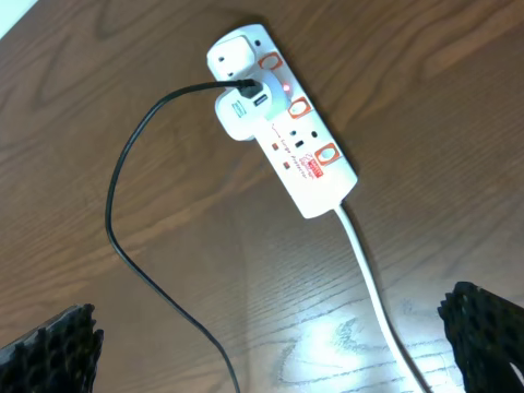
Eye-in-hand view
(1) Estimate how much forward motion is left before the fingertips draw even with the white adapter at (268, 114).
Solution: ~26.0 centimetres
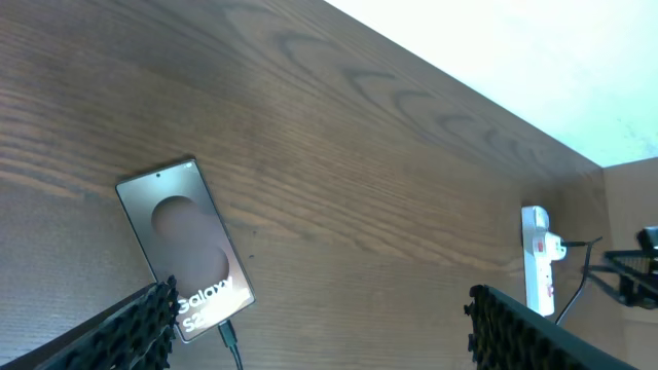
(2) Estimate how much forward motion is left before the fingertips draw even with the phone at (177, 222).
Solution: ~20.4 centimetres
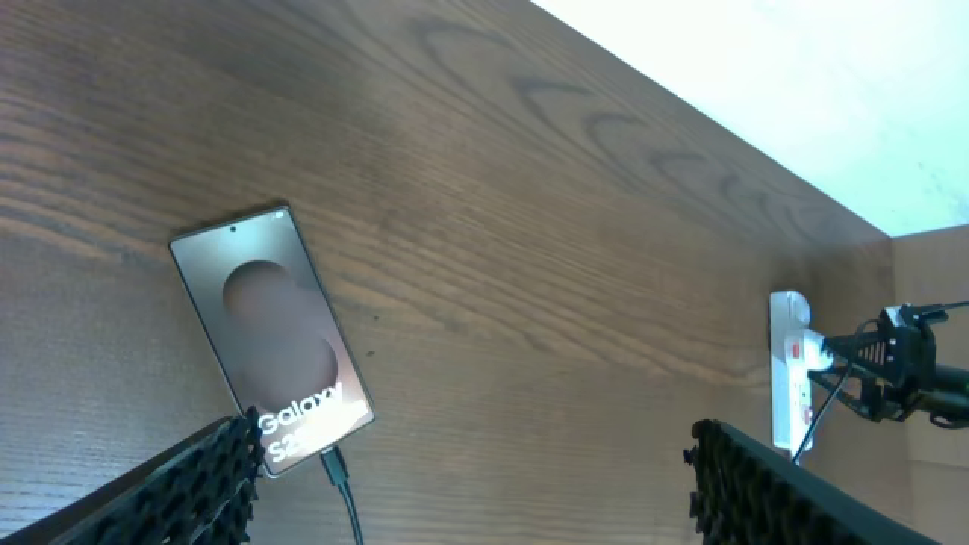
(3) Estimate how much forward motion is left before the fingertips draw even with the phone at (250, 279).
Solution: ~21.2 centimetres
